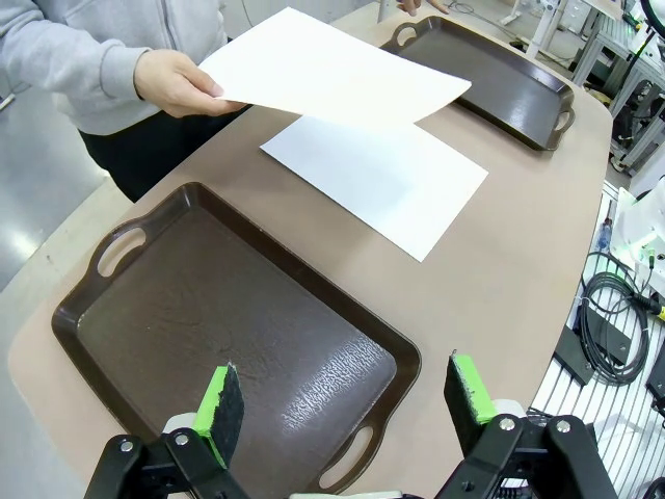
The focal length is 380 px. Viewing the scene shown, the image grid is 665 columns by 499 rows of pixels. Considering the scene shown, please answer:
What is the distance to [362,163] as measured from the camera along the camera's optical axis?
55.1cm

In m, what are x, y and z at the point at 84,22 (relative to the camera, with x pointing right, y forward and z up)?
(-0.351, 0.377, 0.329)

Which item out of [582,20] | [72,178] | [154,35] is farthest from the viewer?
[582,20]

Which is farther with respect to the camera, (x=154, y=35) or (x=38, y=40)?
(x=154, y=35)

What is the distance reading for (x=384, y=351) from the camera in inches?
16.59

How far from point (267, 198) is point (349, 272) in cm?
15.7

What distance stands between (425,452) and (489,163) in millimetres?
450

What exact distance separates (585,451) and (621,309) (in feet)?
2.556

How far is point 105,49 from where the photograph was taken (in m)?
0.366

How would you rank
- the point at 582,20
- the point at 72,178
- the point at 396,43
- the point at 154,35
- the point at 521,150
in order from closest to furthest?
1. the point at 154,35
2. the point at 521,150
3. the point at 396,43
4. the point at 72,178
5. the point at 582,20

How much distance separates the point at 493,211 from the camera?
52.6 centimetres

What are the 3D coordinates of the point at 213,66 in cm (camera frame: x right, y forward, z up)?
(-15.1, 42.6, 24.1)

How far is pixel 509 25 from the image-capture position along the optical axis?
8.291 ft

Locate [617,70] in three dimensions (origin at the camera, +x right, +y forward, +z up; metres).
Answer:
(1.794, 1.633, 1.141)

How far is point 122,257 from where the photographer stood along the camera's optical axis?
45.6cm

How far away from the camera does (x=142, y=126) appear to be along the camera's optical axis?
610 millimetres

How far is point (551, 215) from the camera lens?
1.747 feet

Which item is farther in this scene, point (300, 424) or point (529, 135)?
point (529, 135)

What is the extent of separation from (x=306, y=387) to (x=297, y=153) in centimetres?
33.9

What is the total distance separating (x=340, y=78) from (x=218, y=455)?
409 millimetres

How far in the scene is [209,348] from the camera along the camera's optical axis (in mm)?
411

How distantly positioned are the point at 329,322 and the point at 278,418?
126mm

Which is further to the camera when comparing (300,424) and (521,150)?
(521,150)
